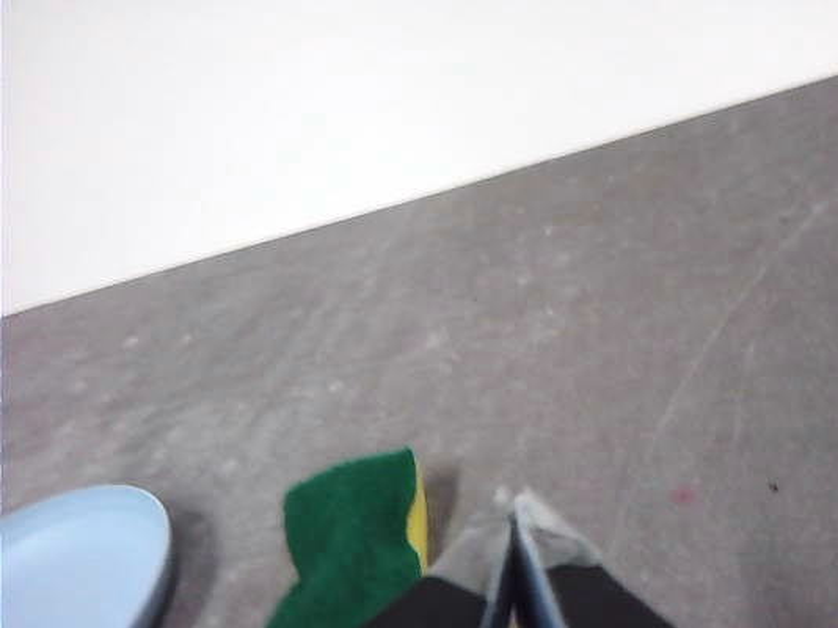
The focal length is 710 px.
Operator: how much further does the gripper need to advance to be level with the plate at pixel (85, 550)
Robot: About 9.0 inches.
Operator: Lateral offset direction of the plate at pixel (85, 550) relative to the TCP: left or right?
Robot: It's left for the plate at pixel (85, 550).
